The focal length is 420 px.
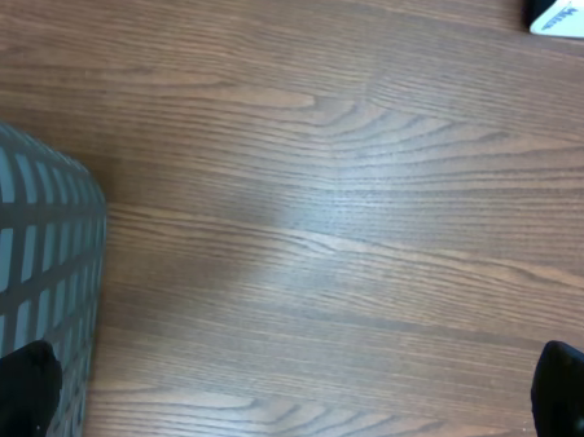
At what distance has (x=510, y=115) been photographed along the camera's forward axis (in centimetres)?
40.1

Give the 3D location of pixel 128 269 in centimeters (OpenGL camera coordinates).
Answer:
(-14.8, -4.6, -37.4)

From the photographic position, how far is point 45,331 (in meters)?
0.220

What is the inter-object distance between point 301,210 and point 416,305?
0.142m

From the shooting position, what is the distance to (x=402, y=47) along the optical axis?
388mm

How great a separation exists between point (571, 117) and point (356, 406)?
0.342m

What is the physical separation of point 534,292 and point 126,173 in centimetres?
39.9

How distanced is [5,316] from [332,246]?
271 millimetres

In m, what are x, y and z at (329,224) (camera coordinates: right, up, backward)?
(0.034, -0.005, -0.389)

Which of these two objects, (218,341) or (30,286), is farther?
(218,341)

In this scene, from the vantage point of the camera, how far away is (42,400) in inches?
3.48

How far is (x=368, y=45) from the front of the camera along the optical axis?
385mm

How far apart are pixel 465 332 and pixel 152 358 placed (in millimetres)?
296

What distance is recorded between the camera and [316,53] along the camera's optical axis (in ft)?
1.248

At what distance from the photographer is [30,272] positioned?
7.47 inches

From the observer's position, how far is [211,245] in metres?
0.380

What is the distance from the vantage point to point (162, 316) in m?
0.379

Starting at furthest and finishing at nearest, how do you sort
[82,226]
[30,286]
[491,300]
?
[491,300] → [82,226] → [30,286]

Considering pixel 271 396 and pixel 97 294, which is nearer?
pixel 97 294

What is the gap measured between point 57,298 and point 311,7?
31.5 cm

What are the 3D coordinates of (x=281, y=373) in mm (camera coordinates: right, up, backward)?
(-10, -145, -393)

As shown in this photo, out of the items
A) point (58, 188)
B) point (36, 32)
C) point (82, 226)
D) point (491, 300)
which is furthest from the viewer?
point (491, 300)

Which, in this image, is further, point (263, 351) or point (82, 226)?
point (263, 351)
